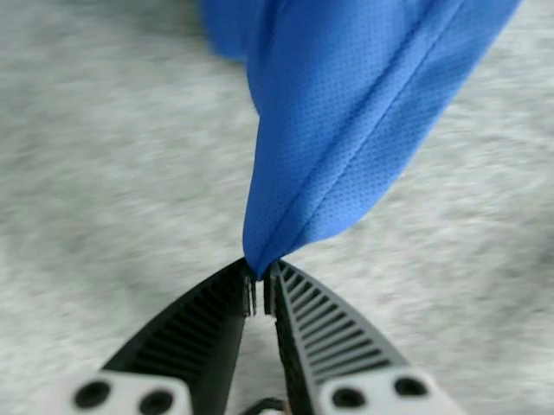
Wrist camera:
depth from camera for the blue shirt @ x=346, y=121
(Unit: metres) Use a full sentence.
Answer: The blue shirt @ x=346, y=121 sits 0.118m from the camera.
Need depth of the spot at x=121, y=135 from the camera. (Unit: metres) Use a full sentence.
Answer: The range from the camera to the spot at x=121, y=135 is 0.208m.
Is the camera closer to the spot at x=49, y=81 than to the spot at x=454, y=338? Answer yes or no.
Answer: yes
